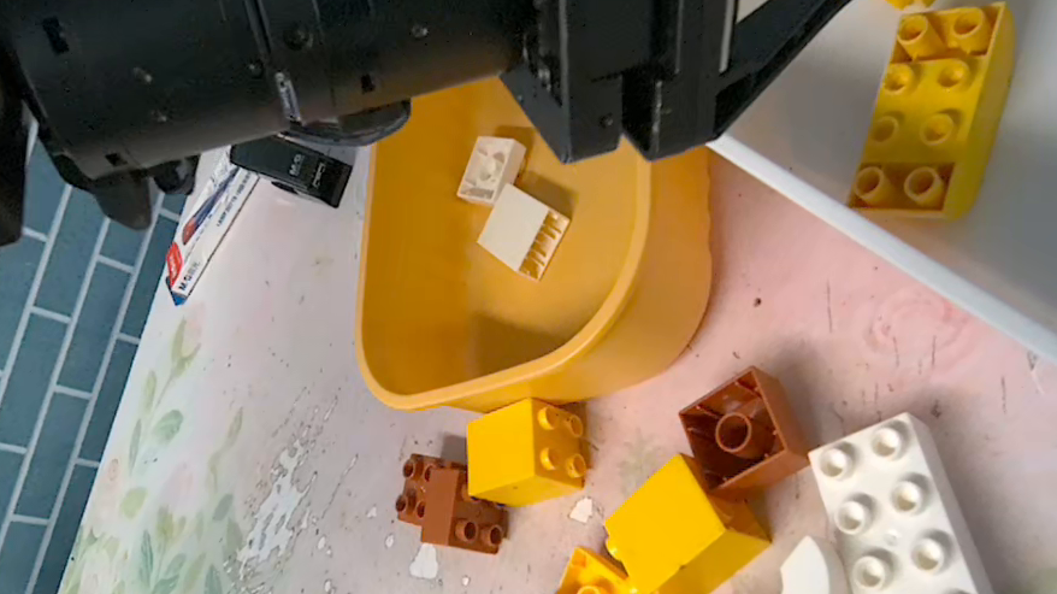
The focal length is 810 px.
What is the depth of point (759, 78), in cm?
17.4
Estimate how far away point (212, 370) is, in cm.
64.1
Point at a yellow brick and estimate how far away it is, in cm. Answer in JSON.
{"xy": [680, 536], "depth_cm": 27.2}
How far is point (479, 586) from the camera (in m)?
0.375
